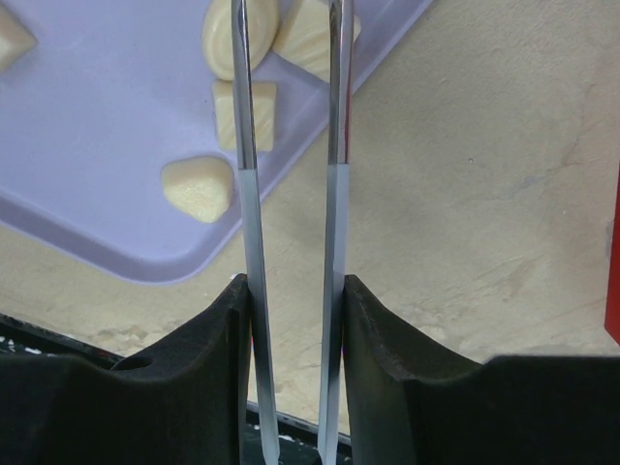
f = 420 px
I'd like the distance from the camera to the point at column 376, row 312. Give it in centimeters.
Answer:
Looks like 10 centimeters.
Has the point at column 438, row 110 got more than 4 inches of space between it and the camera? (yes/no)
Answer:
yes
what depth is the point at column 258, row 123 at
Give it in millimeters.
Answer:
The depth is 170 millimeters.
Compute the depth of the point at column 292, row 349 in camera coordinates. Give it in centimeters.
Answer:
Roughly 28 centimeters from the viewpoint.
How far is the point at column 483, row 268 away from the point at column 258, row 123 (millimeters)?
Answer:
roughly 163 millimeters
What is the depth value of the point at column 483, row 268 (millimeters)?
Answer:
Roughly 252 millimeters.
